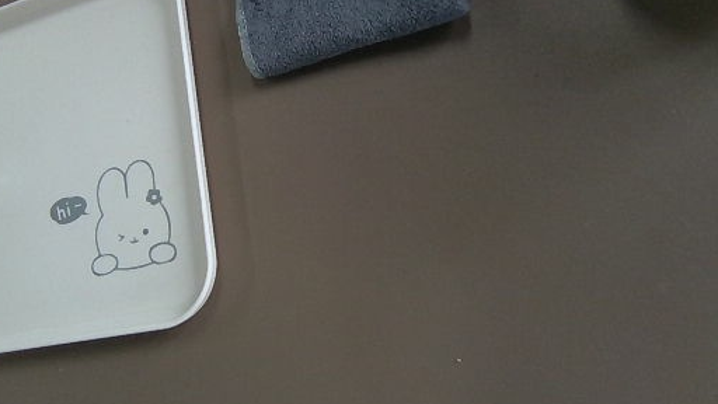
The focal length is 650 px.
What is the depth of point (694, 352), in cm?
27.2
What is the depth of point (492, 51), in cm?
32.0
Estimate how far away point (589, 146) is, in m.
0.298
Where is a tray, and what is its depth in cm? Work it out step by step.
Location: (41, 209)
Endpoints: (2, 7), (46, 344)
Size in the image = √((46 − 2)² + (344 − 7)²) = 340 px
Physical size ≈ 22.3 cm
Depth = focal length × physical size / size in the image = 650 × 22.3 / 340 = 42.6 cm
